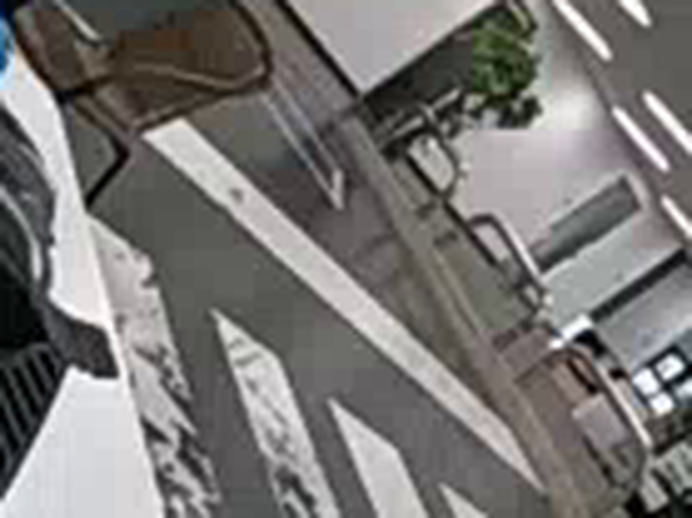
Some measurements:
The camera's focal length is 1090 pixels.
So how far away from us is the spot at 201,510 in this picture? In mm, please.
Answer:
2658 mm.
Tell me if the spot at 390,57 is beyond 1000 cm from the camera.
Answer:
Nope.
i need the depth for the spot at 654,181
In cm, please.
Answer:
865 cm.
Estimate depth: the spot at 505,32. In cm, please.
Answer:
754 cm.
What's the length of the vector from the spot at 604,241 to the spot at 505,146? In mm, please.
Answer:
1181 mm.
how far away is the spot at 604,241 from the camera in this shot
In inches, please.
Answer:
341 in.
